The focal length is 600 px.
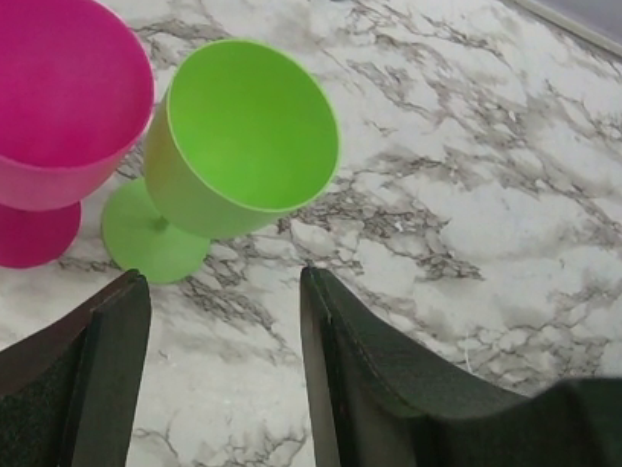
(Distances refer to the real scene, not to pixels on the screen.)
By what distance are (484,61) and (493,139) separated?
8.9cm

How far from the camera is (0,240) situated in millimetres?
341

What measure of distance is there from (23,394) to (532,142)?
2.003ft

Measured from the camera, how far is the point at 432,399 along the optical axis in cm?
7.1

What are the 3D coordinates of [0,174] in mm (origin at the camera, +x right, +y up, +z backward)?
(-118, 22, -215)

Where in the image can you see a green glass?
(235, 151)

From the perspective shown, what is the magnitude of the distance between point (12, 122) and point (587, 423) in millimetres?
309

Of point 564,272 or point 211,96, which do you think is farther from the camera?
point 564,272

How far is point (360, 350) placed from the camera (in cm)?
9.3

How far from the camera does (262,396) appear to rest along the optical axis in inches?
15.72

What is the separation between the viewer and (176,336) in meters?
0.382

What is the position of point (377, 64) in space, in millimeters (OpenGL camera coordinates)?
(59, 152, -542)

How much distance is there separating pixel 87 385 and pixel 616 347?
0.592 m

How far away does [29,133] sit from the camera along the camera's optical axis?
0.297 metres

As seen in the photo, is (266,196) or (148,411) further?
(148,411)

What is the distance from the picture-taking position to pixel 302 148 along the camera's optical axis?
297mm

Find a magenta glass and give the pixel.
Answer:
(35,113)

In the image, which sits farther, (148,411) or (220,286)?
(220,286)

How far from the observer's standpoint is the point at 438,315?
0.491 metres
